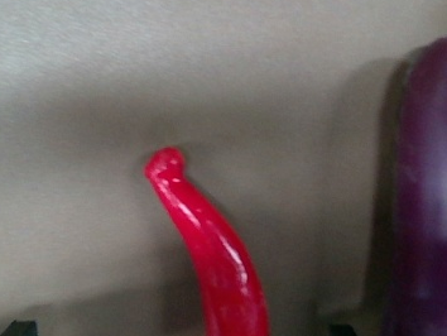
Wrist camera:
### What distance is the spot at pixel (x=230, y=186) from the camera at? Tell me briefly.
The spot at pixel (x=230, y=186) appears at a camera distance of 6.3 inches.

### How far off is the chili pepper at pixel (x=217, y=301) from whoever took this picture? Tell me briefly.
From the lens, the chili pepper at pixel (x=217, y=301) is about 5.9 inches away.

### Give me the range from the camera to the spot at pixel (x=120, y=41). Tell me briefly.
The camera sees the spot at pixel (x=120, y=41) at a depth of 5.8 inches.

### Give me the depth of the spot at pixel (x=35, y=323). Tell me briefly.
The depth of the spot at pixel (x=35, y=323) is 5.9 inches.

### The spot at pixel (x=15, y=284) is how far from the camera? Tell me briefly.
Seen from the camera, the spot at pixel (x=15, y=284) lies at a depth of 6.1 inches.

